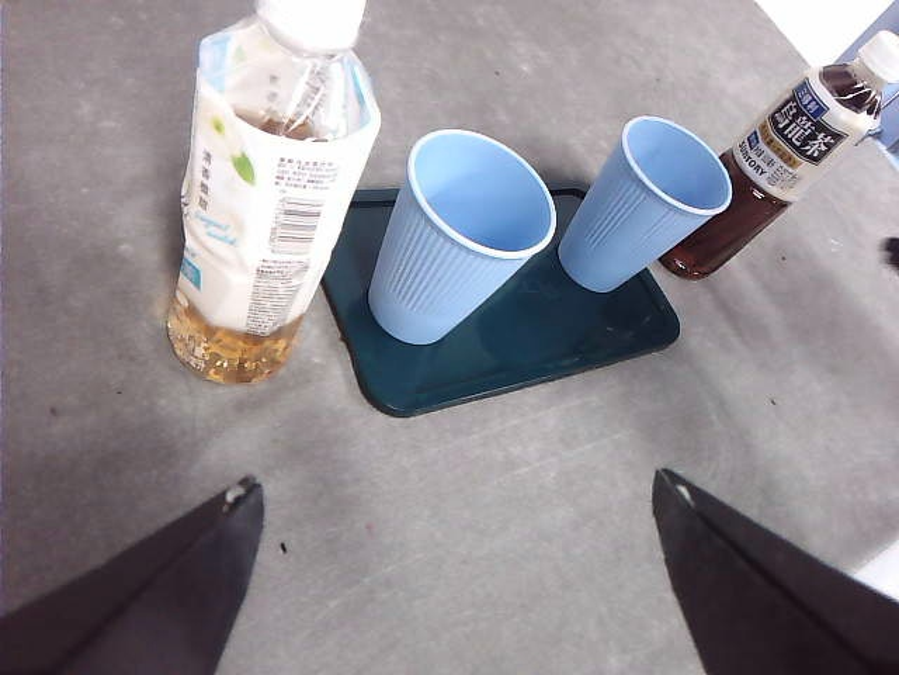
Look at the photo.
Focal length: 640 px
forward distance from fingertips along the gripper's pointing direction to the light tea bottle: 122mm.
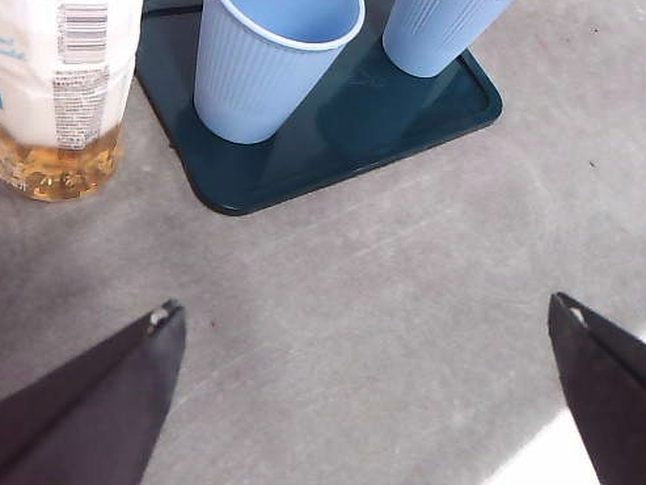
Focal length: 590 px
forward distance from fingertips along the gripper's pointing direction to the tray located at [371, 139]: 296mm.
